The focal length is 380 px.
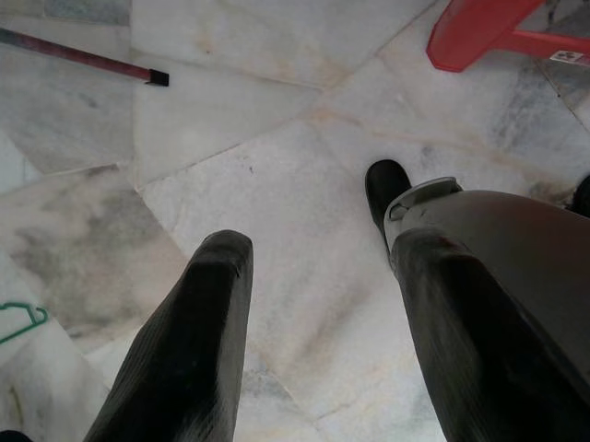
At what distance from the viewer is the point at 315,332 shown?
2.153 feet

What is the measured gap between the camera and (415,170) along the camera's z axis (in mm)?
603

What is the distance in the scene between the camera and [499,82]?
572 mm

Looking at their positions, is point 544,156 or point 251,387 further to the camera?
point 251,387

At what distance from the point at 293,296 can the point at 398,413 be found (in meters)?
0.279

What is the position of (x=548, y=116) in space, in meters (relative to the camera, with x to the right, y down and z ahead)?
(0.382, -0.160, 0.570)

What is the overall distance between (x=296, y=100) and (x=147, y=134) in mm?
265

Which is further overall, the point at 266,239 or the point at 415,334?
the point at 266,239

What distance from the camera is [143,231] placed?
0.673 meters

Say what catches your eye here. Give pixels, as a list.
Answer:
- green hanger (20, 322)

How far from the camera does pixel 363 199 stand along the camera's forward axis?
0.619m

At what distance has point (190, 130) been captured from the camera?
0.636 meters

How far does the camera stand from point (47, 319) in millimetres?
730

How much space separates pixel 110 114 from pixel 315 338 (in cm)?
53.1

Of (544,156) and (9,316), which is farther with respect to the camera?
(9,316)

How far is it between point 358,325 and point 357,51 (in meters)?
0.451

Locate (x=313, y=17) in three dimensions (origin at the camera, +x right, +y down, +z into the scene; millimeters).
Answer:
(24, -322, 590)

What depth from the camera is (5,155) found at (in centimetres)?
69.5
